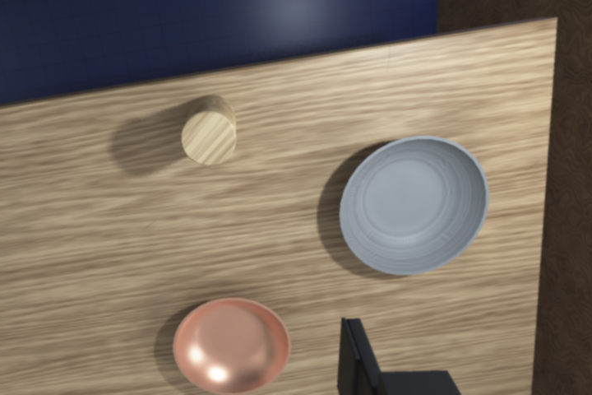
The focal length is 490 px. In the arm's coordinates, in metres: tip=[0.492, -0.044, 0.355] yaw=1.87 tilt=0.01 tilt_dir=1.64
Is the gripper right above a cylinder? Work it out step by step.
Cylinder: pixel (210, 131)
Where the gripper would land: (209, 128)
Error right in the picture ≈ 0.000 m
Error up in the picture ≈ -0.002 m
Picture right, in the arm's axes = (cos(yaw), sin(yaw)) = (cos(1.87), sin(1.87)) = (-0.295, 0.956)
Picture up, in the arm's axes = (-sin(yaw), cos(yaw)) = (-0.956, -0.295)
Move = error right × picture right + error up × picture up = 0.000 × (-0.295, 0.956) + (-0.002) × (-0.956, -0.295) = (0.002, 0.001) m
New position = tip + move = (0.492, -0.044) + (0.002, 0.001) = (0.494, -0.043) m
Length of the move = √(0.002² + 0.001²) = 0.002 m
Lined up (within 0.02 m)? 0.002 < 0.02, so yes
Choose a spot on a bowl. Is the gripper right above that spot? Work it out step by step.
Bowl: pixel (414, 205)
Where the gripper would land: (209, 128)
Error right in the picture ≈ 0.201 m
Error up in the picture ≈ -0.101 m
Picture right, in the arm's axes = (cos(yaw), sin(yaw)) = (cos(1.87), sin(1.87)) = (-0.295, 0.956)
Picture up, in the arm's axes = (-sin(yaw), cos(yaw)) = (-0.956, -0.295)
Move = error right × picture right + error up × picture up = 0.201 × (-0.295, 0.956) + (-0.101) × (-0.956, -0.295) = (0.037, 0.222) m
New position = tip + move = (0.492, -0.044) + (0.037, 0.222) = (0.529, 0.178) m
Length of the move = √(0.037² + 0.222²) = 0.225 m
Lined up (within 0.02 m)? 0.225 ≥ 0.02, so no
